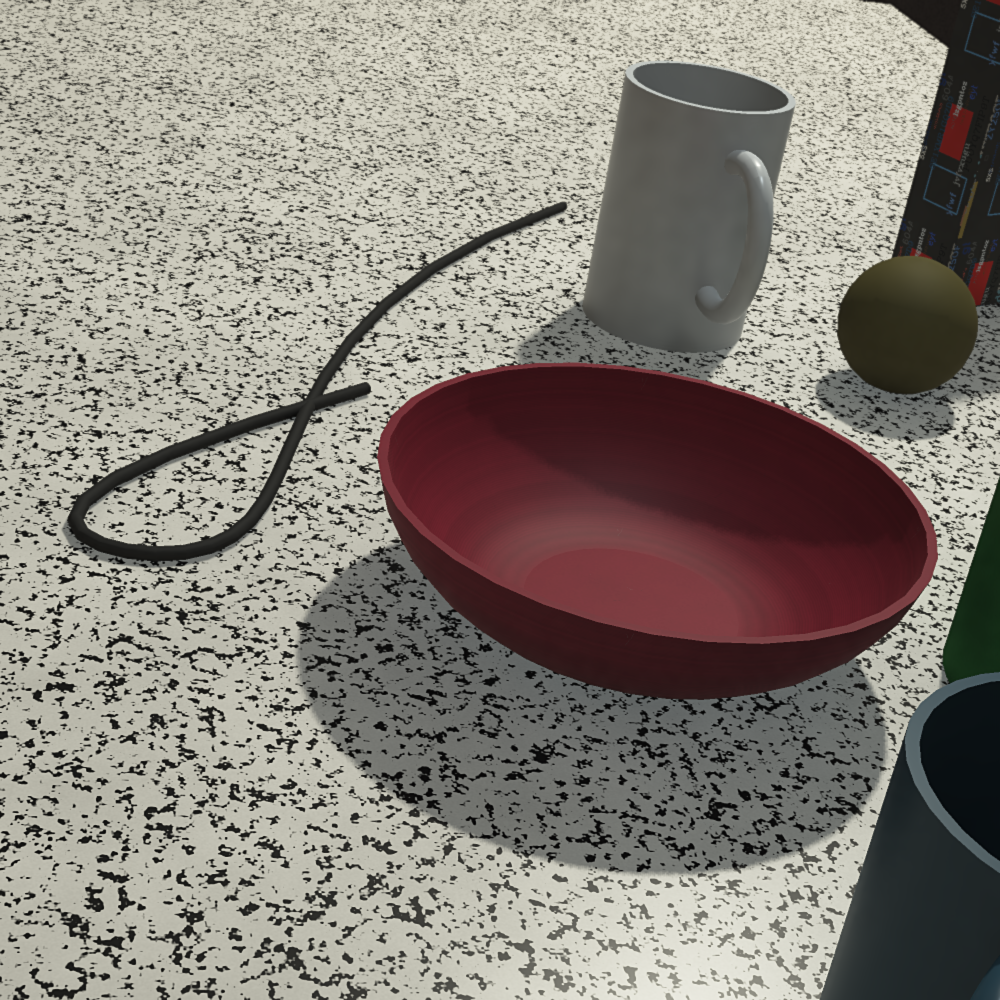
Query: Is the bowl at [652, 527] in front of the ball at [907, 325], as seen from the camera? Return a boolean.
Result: True
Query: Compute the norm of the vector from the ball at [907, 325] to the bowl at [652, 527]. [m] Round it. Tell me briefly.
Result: Estimated: 0.18 m.
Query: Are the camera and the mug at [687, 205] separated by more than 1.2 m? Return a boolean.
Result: False
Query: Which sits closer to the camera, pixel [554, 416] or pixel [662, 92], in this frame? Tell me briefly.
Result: Pixel [554, 416] sits closer.
